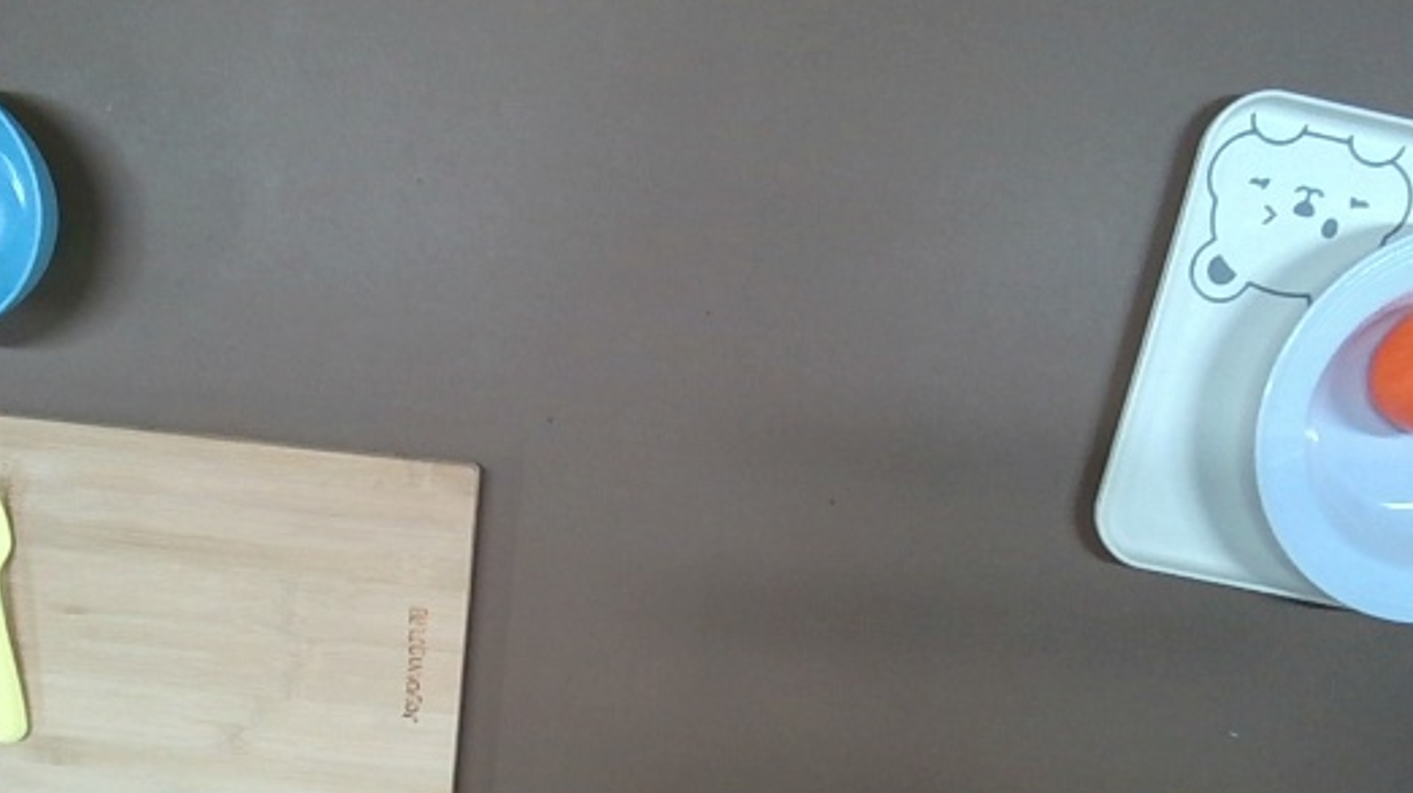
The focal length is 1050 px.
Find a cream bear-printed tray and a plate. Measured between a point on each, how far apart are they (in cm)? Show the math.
Cream bear-printed tray: at (1306, 185), depth ≈ 57.2 cm
Plate: at (1365, 499), depth ≈ 60.5 cm
Gap in the image plane ≈ 18.2 cm
Depth gap = 60.5 − 57.2 = 3.3 cm
Total distance = √(gap in the image plane² + depth gap²) = √(18.2² + 3.3²) = 18.5 cm
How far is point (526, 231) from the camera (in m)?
0.57
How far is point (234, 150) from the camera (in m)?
0.56
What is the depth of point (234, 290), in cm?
57.8
